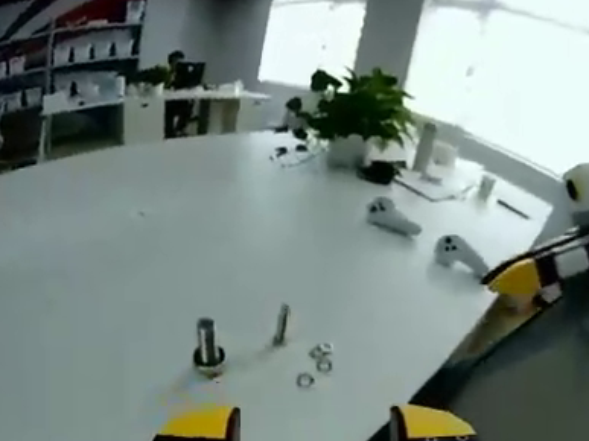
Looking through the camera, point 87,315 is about 0.35 m away.
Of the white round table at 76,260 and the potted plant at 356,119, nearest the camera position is the white round table.
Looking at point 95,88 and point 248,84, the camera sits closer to point 95,88.
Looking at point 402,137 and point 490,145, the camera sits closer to point 402,137.
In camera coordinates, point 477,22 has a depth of 1.99 m.
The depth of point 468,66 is 2.16 m.
